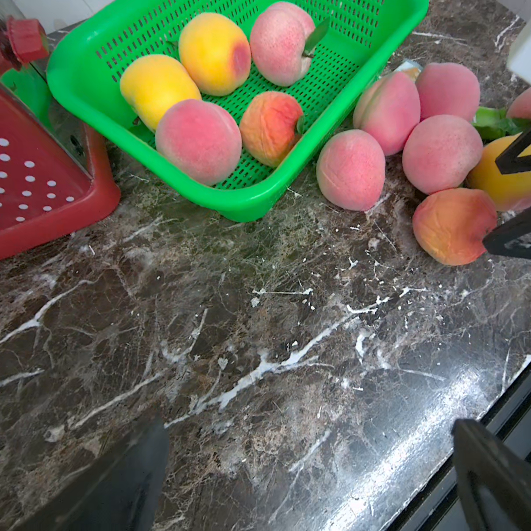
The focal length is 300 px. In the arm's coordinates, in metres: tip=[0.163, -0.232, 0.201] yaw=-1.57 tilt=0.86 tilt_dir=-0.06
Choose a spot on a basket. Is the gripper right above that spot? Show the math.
Basket: at (135, 28)
Spot straight below the gripper: (295, 406)
Gap right in the picture ~ -0.180 m
Gap up in the picture ~ 0.357 m
Picture right, in the arm's axes = (cos(yaw), sin(yaw)) = (cos(-1.57), sin(-1.57)) = (0.001, -1.000)
Picture up, in the arm's axes = (-sin(yaw), cos(yaw)) = (1.000, 0.001)
Move = gap right * picture right + gap up * picture up = -0.180 * (0.001, -1.000) + 0.357 * (1.000, 0.001) = (0.357, 0.180) m
Target = tip + move = (0.163, -0.232) + (0.357, 0.180) = (0.520, -0.052) m
Length of the move = sqrt(0.357**2 + 0.180**2) = 0.400 m
Lined up (within 0.02 m)? 0.400 >= 0.02, so no
